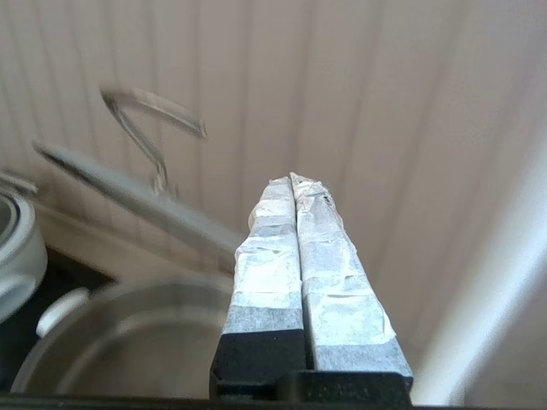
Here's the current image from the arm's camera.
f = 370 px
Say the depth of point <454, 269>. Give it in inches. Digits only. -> 17.7
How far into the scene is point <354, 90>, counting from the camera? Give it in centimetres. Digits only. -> 40.7
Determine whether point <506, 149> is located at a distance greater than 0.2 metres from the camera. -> yep
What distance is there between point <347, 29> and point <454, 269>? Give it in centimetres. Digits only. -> 30.6
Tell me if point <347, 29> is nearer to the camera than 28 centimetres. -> nope
